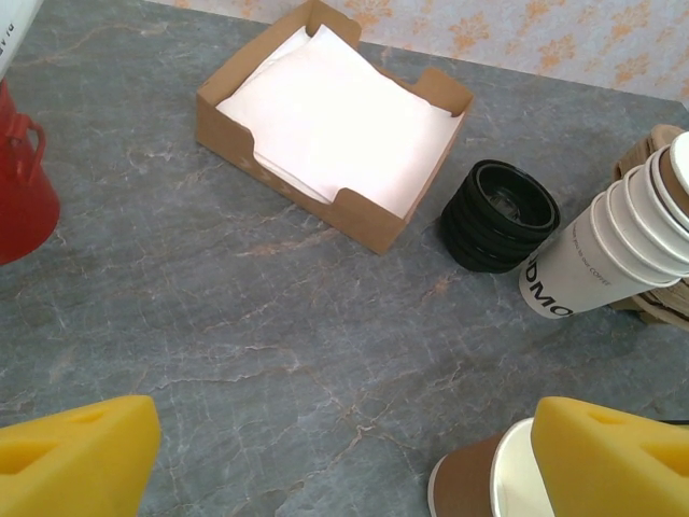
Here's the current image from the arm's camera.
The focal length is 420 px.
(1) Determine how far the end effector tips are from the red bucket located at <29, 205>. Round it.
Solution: 29 cm
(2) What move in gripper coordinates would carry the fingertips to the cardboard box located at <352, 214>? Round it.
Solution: Right 1 cm, down 5 cm and forward 28 cm
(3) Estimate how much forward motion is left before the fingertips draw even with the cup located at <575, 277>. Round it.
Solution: 24 cm
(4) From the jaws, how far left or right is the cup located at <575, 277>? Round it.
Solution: Right 19 cm
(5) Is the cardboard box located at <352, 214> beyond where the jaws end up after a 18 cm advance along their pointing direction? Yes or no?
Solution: Yes
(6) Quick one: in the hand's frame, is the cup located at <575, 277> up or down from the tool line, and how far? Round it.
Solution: Down 9 cm
